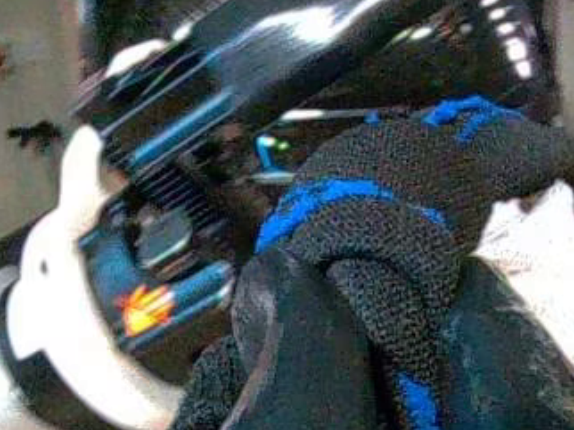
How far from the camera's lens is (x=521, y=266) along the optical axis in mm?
105

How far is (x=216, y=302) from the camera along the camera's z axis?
0.153 m

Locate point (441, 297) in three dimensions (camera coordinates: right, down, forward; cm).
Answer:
(1.7, 0.9, 7.7)

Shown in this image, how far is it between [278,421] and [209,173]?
3.99 inches

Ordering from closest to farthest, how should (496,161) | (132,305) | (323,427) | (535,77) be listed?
(323,427) < (496,161) < (132,305) < (535,77)

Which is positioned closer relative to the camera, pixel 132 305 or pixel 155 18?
pixel 132 305

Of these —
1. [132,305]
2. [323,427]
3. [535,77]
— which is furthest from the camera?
[535,77]

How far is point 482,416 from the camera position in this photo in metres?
0.062

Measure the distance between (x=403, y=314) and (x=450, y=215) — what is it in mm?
25

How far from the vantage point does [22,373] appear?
180 mm

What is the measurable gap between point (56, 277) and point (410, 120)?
0.101 m

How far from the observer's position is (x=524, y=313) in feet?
0.252

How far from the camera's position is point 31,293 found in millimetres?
179

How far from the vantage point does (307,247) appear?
3.23 inches

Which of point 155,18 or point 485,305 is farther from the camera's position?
point 155,18

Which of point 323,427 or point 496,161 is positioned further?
point 496,161

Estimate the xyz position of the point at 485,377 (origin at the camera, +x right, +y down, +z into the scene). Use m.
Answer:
(0.019, 0.015, 0.066)

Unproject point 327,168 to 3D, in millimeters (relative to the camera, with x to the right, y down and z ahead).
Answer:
(5, -6, 97)

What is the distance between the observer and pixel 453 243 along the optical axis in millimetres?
84

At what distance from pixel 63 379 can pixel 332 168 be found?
10.7 cm

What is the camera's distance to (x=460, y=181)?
0.100 meters

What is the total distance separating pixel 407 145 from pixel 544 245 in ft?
0.094

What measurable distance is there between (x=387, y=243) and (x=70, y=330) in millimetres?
111
